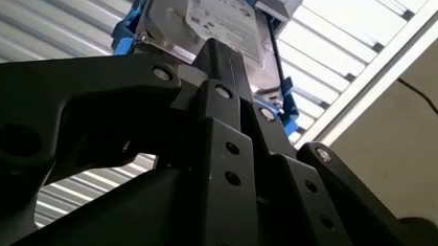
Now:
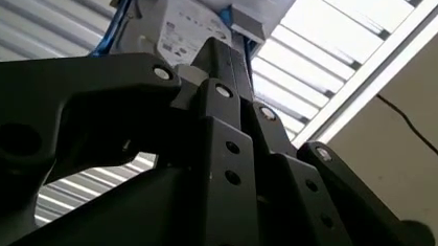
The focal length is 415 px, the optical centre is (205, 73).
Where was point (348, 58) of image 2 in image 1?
[370, 39]
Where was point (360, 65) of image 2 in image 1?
[382, 47]
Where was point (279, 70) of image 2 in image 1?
[300, 53]
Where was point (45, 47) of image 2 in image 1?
[62, 29]
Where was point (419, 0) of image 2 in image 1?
out of view
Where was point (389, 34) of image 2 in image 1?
[413, 14]
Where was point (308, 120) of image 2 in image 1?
[328, 105]
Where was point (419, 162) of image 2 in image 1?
[426, 158]
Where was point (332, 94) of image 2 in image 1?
[353, 78]
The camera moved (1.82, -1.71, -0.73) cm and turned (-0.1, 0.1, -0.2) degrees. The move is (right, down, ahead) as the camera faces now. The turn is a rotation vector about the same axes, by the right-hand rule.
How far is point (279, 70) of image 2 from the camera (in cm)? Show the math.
Same point in image 1: (300, 53)
Lens distortion: small
Without the rotation = (300, 53) rotated by (0.1, -0.1, 0.2) degrees = (299, 53)
Shift in x = 299 - 279 = 20 px
Pixels from centre = 299 - 205 = 94 px
Depth = (focal length · move right - pixels from centre · move ahead) / shift = (415 · 1.82 - 94 · (-0.73)) / 20 = (755.3 - (-68.62)) / 20 = 823.92 / 20 = 41.2 cm
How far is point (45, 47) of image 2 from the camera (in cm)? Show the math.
Same point in image 1: (62, 29)
Lens distortion: small
Without the rotation = (62, 29) rotated by (0.1, -0.1, 0.2) degrees = (61, 28)
Shift in y = 28 - 47 = -19 px
Pixels from centre = 28 - 73 = -45 px
Depth = (focal length · move down - pixels from centre · move ahead) / shift = (415 · (-1.71) - (-45) · (-0.73)) / (-19) = (-709.65 - 32.85) / (-19) = -742.5 / (-19) = 39.1 cm
